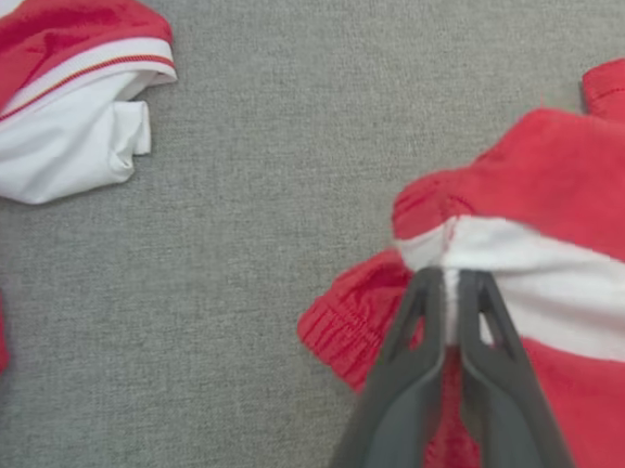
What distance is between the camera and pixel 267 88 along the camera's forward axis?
23.9 centimetres

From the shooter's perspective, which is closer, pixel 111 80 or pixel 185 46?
pixel 111 80

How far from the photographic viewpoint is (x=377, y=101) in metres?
0.232

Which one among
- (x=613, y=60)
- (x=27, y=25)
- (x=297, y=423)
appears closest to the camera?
(x=297, y=423)

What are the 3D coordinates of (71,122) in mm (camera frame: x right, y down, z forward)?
(-86, -40, 216)

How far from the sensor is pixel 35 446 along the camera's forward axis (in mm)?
198

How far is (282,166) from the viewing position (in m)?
0.224

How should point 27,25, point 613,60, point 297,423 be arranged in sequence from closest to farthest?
point 297,423, point 613,60, point 27,25

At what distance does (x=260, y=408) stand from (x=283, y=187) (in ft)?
0.280

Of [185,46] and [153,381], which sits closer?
[153,381]

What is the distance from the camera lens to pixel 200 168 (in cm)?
22.7

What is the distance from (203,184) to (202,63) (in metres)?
0.060

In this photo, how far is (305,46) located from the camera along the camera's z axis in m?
0.247

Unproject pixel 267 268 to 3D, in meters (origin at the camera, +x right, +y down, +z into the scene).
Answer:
(-0.016, 0.013, 0.209)

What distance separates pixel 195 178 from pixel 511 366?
17.4 centimetres

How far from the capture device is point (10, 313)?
0.214 metres

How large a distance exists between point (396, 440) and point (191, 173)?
17.8cm

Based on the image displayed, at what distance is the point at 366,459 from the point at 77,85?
0.201 m

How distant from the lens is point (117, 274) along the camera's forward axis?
215 mm

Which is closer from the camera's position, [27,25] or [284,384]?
[284,384]

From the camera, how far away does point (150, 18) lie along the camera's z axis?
0.808ft

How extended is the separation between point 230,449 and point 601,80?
8.19 inches

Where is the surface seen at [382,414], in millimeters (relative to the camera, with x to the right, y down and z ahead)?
(9, 24, 70)
